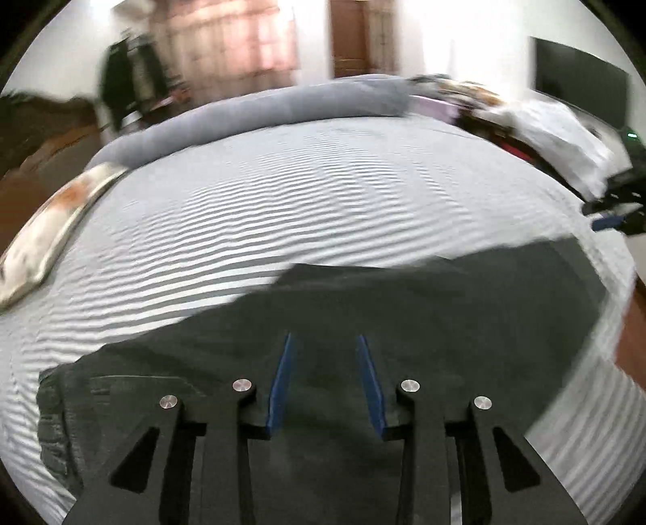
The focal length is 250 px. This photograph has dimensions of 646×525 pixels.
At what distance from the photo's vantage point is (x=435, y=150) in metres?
0.585

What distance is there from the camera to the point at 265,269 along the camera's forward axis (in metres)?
0.268

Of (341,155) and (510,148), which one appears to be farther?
(510,148)

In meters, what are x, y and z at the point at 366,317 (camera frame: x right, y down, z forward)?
(0.039, 0.040, 0.221)

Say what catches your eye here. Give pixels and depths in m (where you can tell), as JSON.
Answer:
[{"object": "patterned pillow", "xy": [49, 226]}, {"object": "grey-and-white striped sheet", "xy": [303, 202], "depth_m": 0.371}, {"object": "long grey bolster", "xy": [250, 117], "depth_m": 0.812}, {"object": "back pocket", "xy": [137, 388], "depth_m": 0.159}]

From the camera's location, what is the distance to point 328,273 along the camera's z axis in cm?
25.7

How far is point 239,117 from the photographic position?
0.798m

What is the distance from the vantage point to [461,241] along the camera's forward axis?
29.2cm

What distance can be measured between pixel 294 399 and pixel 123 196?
2.369 feet

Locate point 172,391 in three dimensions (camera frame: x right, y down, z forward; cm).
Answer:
(-12.6, 9.9, 16.2)

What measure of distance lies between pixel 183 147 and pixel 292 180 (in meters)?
0.683

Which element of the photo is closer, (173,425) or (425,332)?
(173,425)

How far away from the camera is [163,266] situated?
11.07 inches

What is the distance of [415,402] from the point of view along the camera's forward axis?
6.6cm

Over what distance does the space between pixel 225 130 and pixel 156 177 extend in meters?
0.382

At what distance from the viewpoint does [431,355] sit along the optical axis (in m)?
0.194

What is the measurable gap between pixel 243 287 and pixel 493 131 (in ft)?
7.082

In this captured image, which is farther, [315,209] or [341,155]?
[341,155]
